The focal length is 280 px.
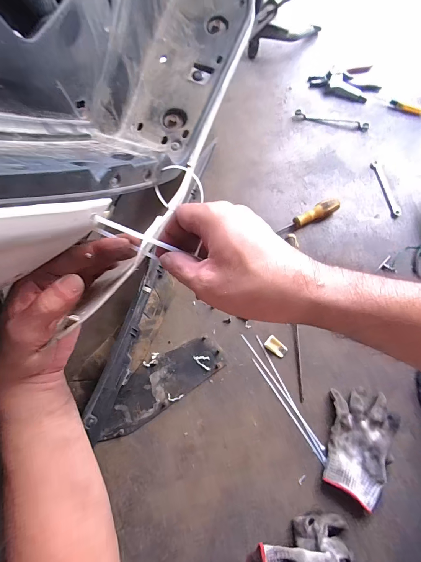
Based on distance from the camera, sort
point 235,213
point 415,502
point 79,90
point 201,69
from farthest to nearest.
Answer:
point 415,502 → point 201,69 → point 79,90 → point 235,213

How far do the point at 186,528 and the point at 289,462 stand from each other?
0.209 meters

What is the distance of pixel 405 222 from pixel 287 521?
67.6 centimetres

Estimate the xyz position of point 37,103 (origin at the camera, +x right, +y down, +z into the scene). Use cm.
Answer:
(-15.0, -15.3, 24.4)

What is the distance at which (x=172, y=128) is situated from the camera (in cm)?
36.7

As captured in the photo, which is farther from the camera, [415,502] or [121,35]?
[415,502]

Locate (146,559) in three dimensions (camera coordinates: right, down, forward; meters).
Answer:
(-0.106, 0.462, 0.446)

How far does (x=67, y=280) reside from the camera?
20.7cm

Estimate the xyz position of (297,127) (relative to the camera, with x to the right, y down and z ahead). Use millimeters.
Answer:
(235, -411, 780)

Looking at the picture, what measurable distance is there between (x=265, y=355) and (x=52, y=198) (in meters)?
0.487

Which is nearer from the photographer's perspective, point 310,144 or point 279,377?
point 279,377

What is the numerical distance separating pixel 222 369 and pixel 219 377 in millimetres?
18

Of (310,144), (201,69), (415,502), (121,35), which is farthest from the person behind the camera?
(310,144)

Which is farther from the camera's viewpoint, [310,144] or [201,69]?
[310,144]

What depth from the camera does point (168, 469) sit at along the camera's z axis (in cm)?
48.7

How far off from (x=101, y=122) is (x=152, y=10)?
18.3cm

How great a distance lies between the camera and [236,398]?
20.76 inches

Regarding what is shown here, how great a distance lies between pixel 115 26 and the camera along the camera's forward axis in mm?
312

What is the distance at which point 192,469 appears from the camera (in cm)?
48.7

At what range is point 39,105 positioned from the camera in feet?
0.808

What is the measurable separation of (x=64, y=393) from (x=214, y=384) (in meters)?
0.320

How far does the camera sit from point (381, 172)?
731 millimetres

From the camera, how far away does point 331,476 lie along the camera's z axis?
18.95 inches
